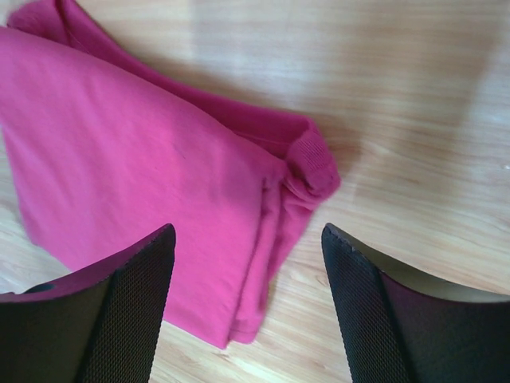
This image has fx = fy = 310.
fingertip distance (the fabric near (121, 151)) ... 0.09 meters
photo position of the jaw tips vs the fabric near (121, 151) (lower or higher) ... lower
